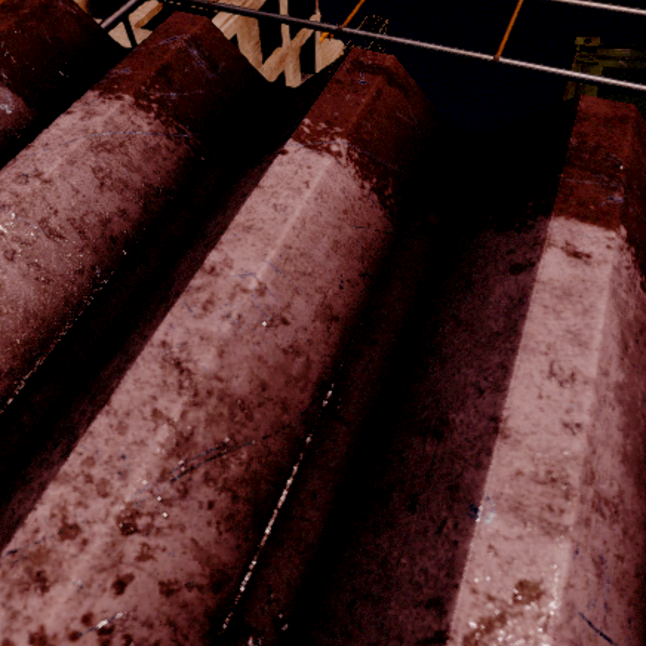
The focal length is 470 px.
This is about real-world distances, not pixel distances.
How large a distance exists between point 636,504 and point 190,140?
3.53 feet

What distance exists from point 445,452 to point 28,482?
59 centimetres

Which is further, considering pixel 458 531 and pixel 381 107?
pixel 381 107

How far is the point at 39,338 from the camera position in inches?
33.3

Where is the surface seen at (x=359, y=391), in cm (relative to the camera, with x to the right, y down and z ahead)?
(6, 11, 82)

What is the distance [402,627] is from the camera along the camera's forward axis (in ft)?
1.90

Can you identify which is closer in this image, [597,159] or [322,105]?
[597,159]

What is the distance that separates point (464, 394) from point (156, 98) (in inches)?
36.0

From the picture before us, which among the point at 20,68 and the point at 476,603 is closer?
the point at 476,603

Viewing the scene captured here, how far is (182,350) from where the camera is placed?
70 centimetres

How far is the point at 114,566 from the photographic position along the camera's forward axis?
59 cm

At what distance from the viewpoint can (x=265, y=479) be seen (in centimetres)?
73

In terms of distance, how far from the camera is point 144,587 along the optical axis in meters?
0.61

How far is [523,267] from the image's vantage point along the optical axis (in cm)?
79

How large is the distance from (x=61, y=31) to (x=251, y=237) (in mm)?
1010

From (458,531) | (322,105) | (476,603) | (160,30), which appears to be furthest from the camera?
(160,30)

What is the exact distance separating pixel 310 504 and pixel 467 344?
0.35 metres

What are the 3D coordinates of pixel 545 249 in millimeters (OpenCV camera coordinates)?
(358, -122, 788)

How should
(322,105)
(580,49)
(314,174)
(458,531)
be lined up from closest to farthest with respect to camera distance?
(458,531) < (314,174) < (322,105) < (580,49)

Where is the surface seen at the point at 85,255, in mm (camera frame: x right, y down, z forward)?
(-477, -136, 908)

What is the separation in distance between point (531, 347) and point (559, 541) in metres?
0.25

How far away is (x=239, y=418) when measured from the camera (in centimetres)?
71

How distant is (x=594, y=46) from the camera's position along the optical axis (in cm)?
311
